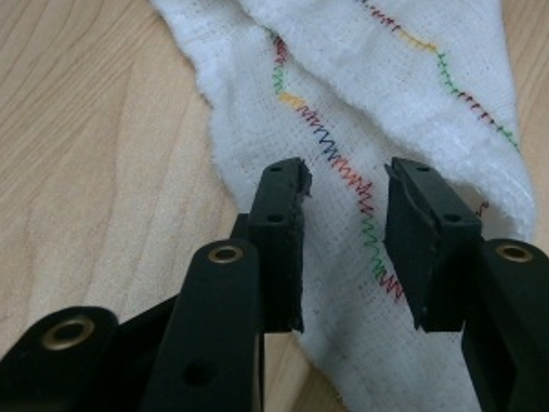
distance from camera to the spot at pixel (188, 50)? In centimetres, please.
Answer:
13.2 cm
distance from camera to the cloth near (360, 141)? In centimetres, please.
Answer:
10.3 cm
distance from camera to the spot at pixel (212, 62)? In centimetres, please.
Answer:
13.1 cm
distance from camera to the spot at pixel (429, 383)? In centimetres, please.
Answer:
8.5 cm
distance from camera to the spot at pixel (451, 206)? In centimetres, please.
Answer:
7.2 cm
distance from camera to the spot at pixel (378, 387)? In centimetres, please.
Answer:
9.4 cm
